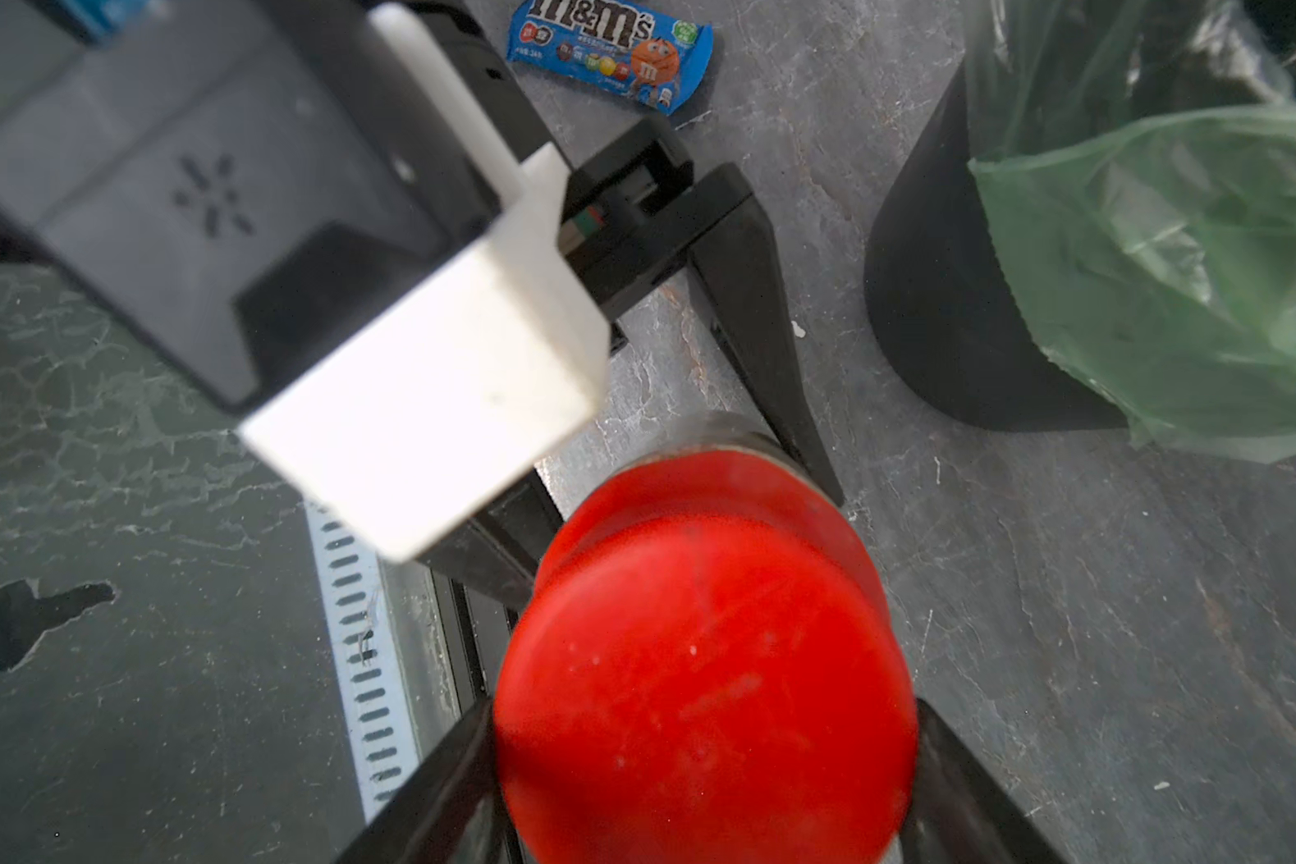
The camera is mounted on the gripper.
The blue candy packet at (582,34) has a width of 5.4 centimetres.
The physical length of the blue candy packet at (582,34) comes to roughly 13.0 centimetres.
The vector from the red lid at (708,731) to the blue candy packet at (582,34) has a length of 38.9 centimetres.
